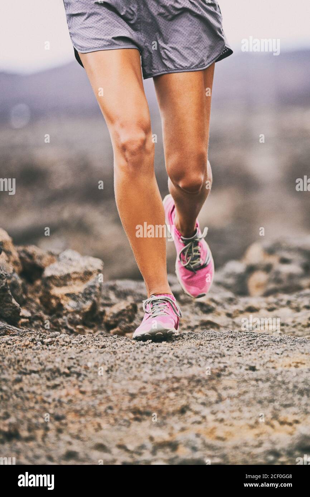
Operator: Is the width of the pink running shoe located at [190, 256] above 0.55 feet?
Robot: No.
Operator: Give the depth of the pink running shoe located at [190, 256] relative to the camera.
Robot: 6 feet.
